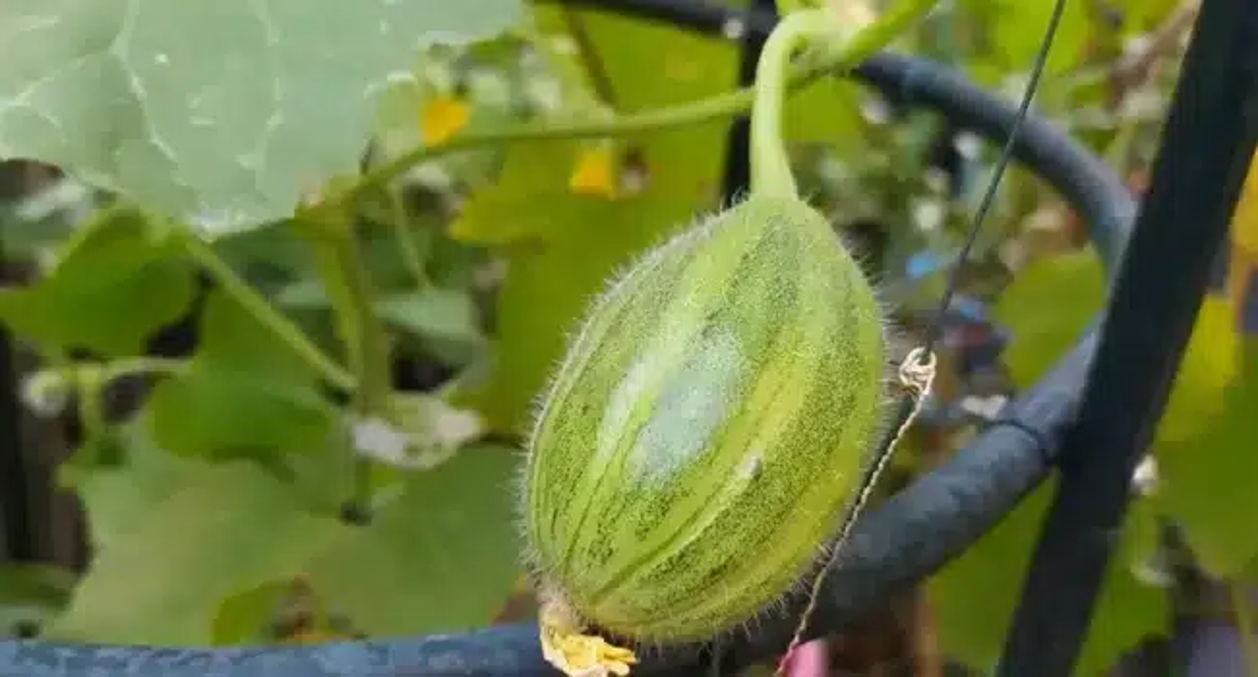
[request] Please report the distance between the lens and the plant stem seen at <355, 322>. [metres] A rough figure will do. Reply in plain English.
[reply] The distance from the camera to the plant stem seen at <355, 322> is 0.57 m.
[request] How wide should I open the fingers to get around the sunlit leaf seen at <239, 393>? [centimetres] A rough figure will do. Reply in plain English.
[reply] The real width of the sunlit leaf seen at <239, 393> is roughly 5 cm.
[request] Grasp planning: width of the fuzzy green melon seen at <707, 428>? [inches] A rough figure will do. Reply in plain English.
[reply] The width across the fuzzy green melon seen at <707, 428> works out to 2 in.
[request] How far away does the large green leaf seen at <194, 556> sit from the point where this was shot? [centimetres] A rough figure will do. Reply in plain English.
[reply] The camera sees the large green leaf seen at <194, 556> at a depth of 55 cm.
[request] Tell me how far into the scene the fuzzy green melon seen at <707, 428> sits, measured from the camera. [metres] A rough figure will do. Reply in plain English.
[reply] In this image, the depth of the fuzzy green melon seen at <707, 428> is roughly 0.38 m.
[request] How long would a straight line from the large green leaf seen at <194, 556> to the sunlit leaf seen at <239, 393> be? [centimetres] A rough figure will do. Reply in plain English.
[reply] The Euclidean distance from the large green leaf seen at <194, 556> to the sunlit leaf seen at <239, 393> measures 8 cm.
